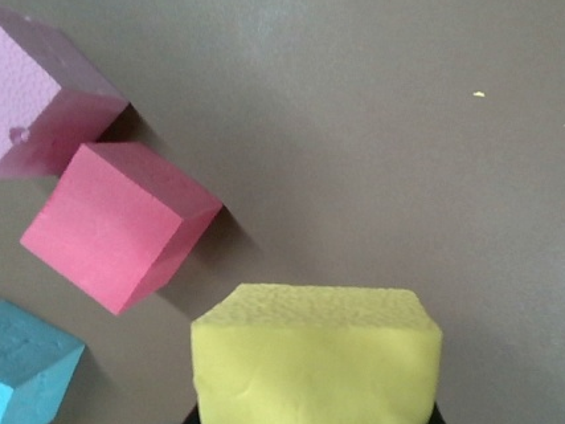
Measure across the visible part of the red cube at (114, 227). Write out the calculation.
Actual size ~ 8.1 cm
Edge pixels: (74, 284), (164, 159)
Size in pixels = sqrt((164 - 74)**2 + (284 - 159)**2) = 154 px
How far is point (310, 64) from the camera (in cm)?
28.1
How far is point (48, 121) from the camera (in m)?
0.244
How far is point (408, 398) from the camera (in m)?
0.125
